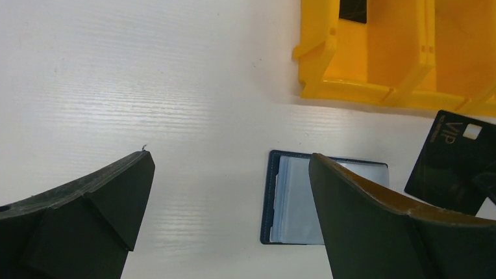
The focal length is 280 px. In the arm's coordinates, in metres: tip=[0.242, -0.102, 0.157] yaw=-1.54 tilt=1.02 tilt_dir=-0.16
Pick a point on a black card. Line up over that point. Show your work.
Black card: at (465, 151)
Going straight down, the gripper lands at: (194, 155)
Gap right in the picture ≈ 0.206 m
Gap up in the picture ≈ 0.005 m
Picture right, in the arm's axes = (cos(yaw), sin(yaw)) = (cos(-1.54), sin(-1.54)) = (0.031, -1.000)
Picture up, in the arm's axes = (-sin(yaw), cos(yaw)) = (1.000, 0.031)
Move = gap right × picture right + gap up × picture up = 0.206 × (0.031, -1.000) + 0.005 × (1.000, 0.031) = (0.011, -0.206) m
Goal = tip + move = (0.242, -0.102) + (0.011, -0.206) = (0.253, -0.308) m
Length of the move = √(0.011² + (-0.206)²) = 0.206 m
Lined up to begin with (within 0.02 m)? 0.206 ≥ 0.02, so no
